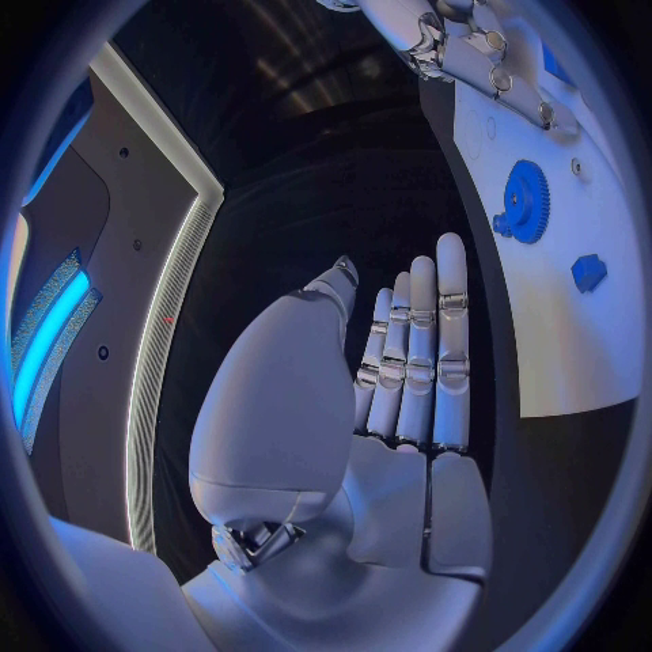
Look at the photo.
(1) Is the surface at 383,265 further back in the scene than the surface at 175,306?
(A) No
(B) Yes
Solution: A
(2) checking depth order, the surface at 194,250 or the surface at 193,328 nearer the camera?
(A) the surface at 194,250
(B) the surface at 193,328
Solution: B
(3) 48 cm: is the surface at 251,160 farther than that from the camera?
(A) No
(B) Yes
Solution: B
